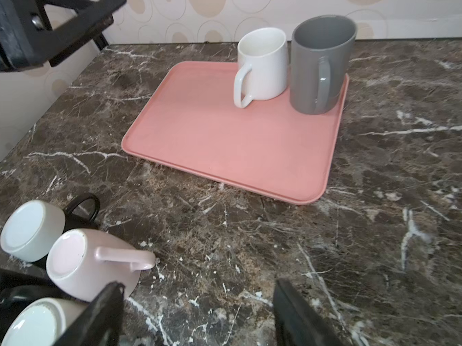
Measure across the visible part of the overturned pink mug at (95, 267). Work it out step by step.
True span: about 11.8 cm
Edge pixels: (51, 247), (136, 285)
Span in pixels = sqrt((136 - 51)^2 + (285 - 247)^2) = 93 px
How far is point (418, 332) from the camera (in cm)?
22.0
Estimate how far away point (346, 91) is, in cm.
39.5
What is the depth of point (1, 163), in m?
0.581
